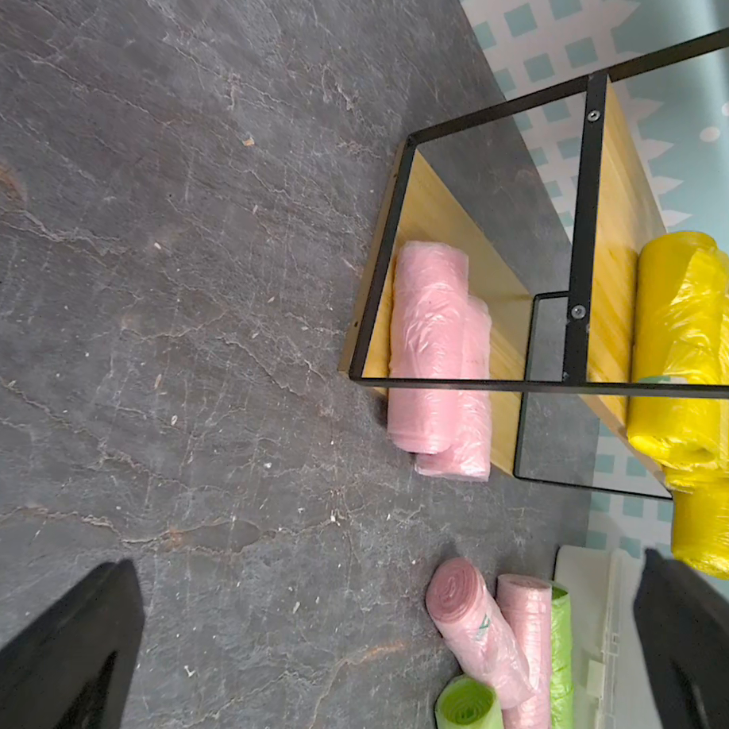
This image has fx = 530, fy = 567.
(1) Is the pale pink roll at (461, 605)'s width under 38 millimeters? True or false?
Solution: false
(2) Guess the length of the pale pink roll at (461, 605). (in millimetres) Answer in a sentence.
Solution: It comes to about 138 millimeters.
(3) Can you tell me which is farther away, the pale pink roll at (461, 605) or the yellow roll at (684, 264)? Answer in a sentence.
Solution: I'd go with the pale pink roll.
